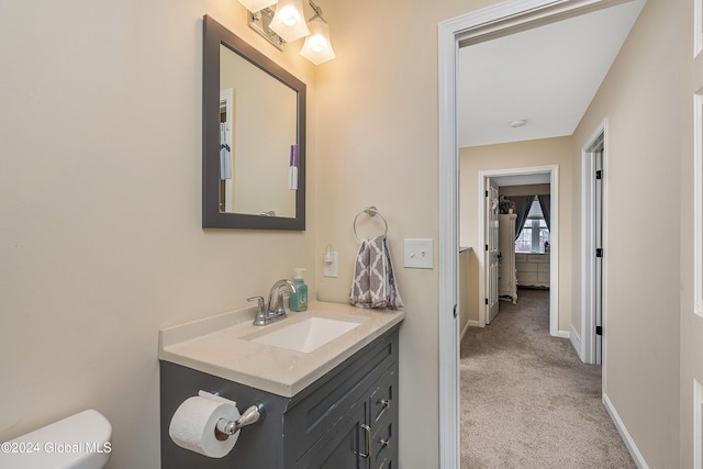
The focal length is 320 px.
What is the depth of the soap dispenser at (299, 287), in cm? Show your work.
Opposite edges: (298, 268), (298, 312)
Real size ≈ 19.3 cm
Apparent size = 312 - 268 = 44 px
Distance from the camera = focal length × real size / apparent size = 320 × 19.3 / 44 = 140.4 cm
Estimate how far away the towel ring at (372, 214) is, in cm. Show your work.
Opposite edges: (374, 206), (361, 243)
Real size ≈ 17.9 cm
Apparent size = √((374 - 361)² + (243 - 206)²) = 39 px
Distance from the camera = focal length × real size / apparent size = 320 × 17.9 / 39 = 146.9 cm
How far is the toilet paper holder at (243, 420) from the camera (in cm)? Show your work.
Opposite edges: (215, 431), (265, 411)
Real size ≈ 12.2 cm
Apparent size = √((265 - 215)² + (431 - 411)²) = 54 px
Distance from the camera = focal length × real size / apparent size = 320 × 12.2 / 54 = 72.3 cm
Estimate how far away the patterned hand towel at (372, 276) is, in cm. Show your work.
Opposite edges: (379, 235), (379, 308)
Real size ≈ 31.7 cm
Apparent size = 308 - 235 = 73 px
Distance from the camera = focal length × real size / apparent size = 320 × 31.7 / 73 = 139.0 cm
